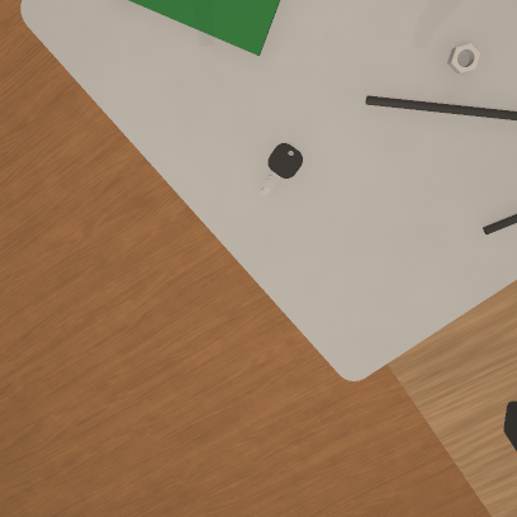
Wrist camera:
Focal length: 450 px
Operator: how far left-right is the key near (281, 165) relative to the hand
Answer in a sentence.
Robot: Compared with the fingertips, the key near (281, 165) sits off to the side by 0.2 inches right.
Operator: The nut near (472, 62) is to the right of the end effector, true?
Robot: Yes.
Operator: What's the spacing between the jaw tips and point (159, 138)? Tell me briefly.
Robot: Straight-line range from the fingertips to point (159, 138): 10.0 inches.
